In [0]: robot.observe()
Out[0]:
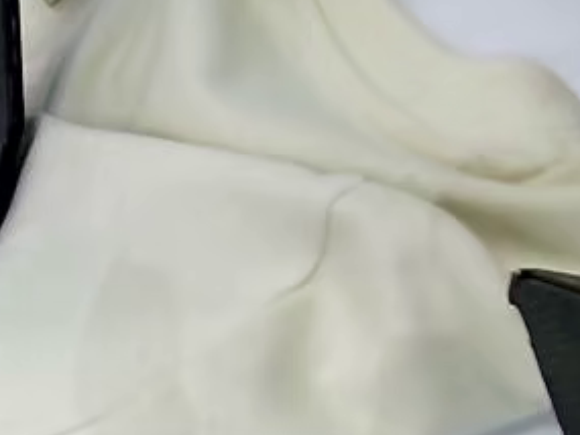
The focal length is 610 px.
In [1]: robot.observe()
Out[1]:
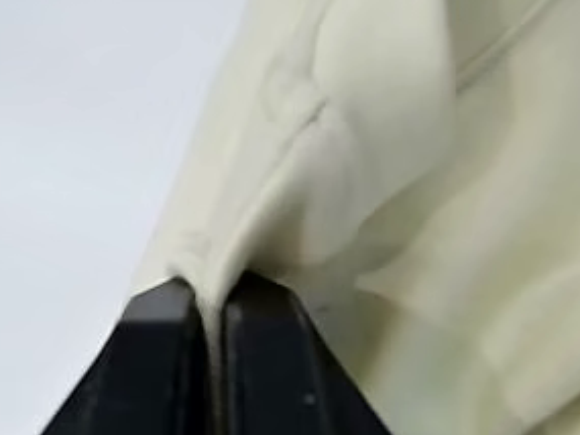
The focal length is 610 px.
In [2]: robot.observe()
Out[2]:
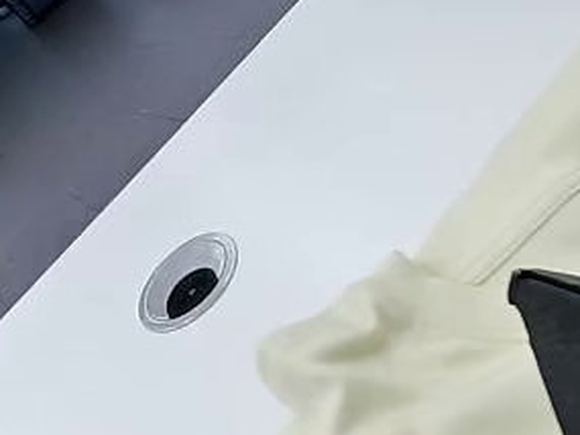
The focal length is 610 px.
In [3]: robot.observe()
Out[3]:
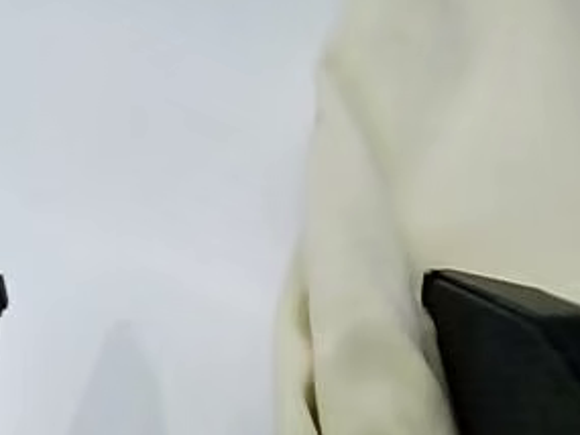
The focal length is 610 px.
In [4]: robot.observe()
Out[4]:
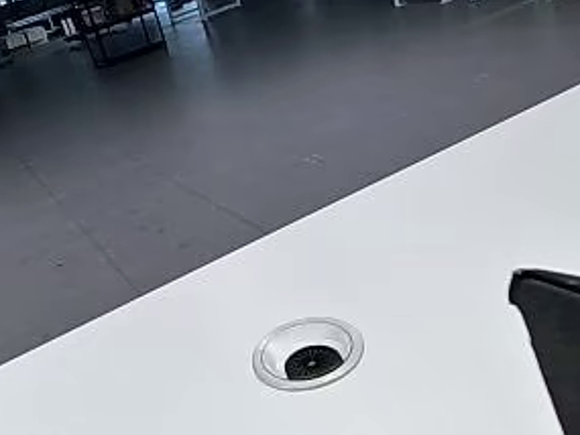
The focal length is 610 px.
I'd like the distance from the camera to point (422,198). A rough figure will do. The depth is 53 cm.
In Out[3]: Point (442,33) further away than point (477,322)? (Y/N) Y
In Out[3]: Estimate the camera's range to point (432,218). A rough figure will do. About 12 cm.
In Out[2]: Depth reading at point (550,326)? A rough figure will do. 9 cm or so.
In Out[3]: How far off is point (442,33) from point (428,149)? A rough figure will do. About 4 cm, straight-line.
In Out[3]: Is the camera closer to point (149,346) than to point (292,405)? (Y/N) N
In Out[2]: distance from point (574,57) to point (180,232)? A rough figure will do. Around 25 cm, point to point.
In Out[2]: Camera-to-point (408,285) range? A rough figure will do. Roughly 25 cm.
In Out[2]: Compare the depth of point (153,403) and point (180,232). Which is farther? I'd go with point (180,232).
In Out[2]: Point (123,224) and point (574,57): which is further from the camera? Point (123,224) sits farther back.
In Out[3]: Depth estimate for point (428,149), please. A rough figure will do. Maybe 13 cm.
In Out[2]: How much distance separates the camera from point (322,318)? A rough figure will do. Roughly 26 cm from the viewpoint.
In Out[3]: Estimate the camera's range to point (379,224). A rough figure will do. I'd estimate 11 cm.
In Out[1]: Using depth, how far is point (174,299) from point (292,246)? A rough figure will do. They're about 2 cm apart.
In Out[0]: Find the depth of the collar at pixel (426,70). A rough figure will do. Roughly 16 cm.
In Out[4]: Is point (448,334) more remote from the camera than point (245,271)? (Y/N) N
